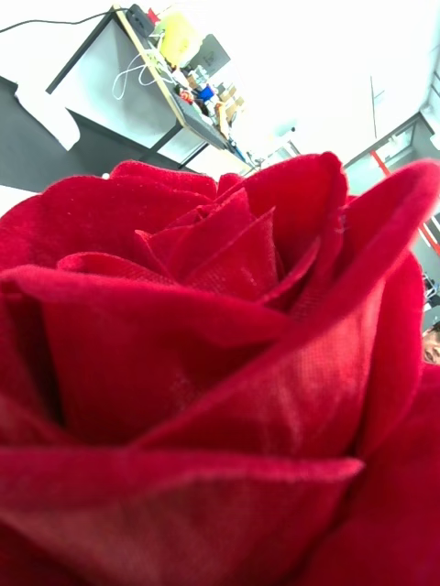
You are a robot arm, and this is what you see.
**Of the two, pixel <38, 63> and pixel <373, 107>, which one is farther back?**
Pixel <373, 107> is the more distant one.

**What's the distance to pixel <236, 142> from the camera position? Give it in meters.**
2.57 meters, roughly.

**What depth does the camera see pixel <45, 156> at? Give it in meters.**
The camera is 1.90 meters from pixel <45, 156>.

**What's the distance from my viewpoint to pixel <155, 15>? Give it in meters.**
It's 1.91 meters away.

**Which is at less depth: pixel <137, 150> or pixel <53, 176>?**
It's pixel <53, 176>.

